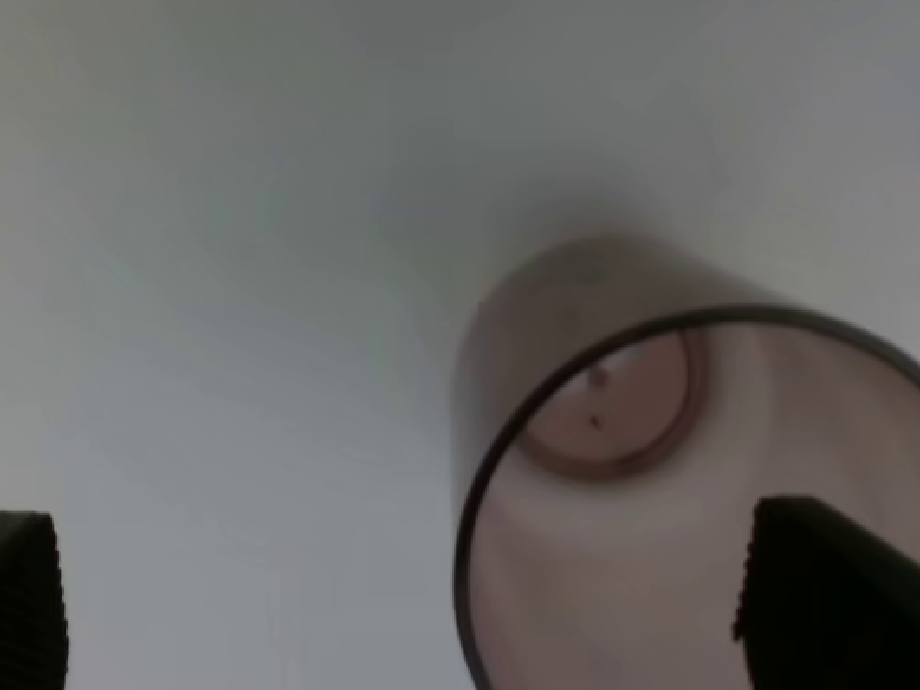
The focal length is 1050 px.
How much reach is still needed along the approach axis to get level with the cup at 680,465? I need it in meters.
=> 0.089
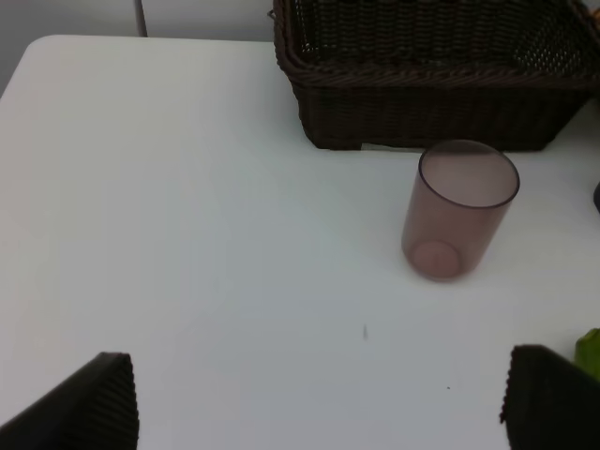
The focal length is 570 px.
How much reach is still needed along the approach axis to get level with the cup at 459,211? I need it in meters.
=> 0.249
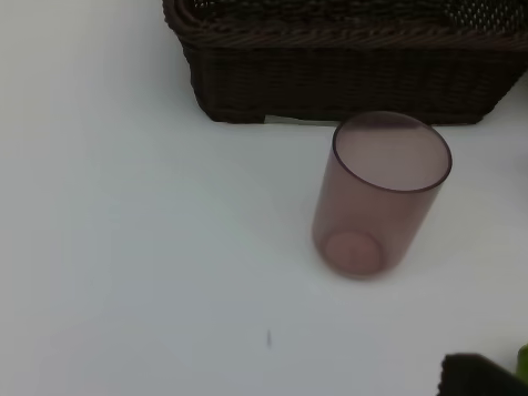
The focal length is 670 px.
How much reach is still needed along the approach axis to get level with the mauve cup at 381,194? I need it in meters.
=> 0.248
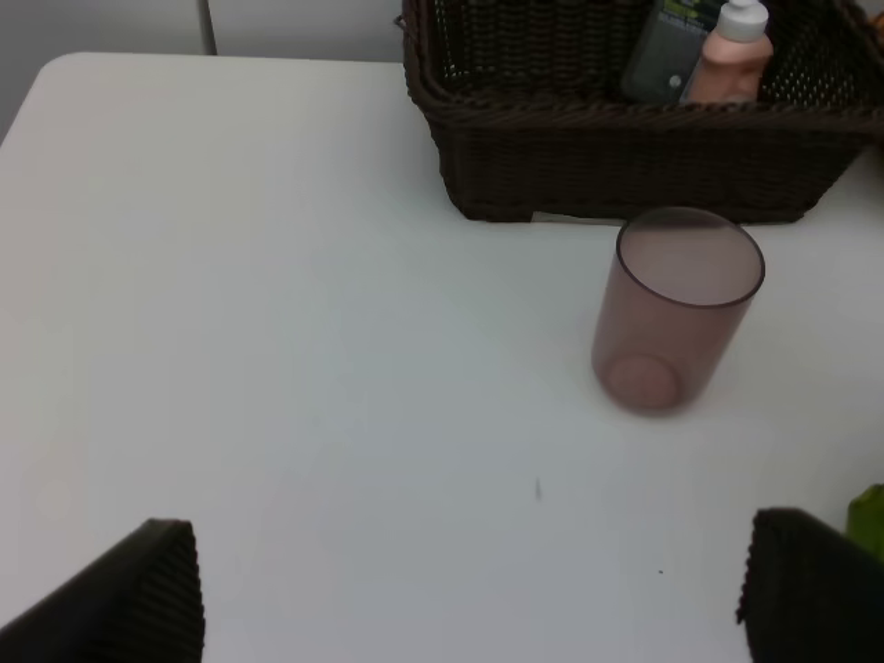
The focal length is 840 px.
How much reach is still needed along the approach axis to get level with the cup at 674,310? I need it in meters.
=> 0.249
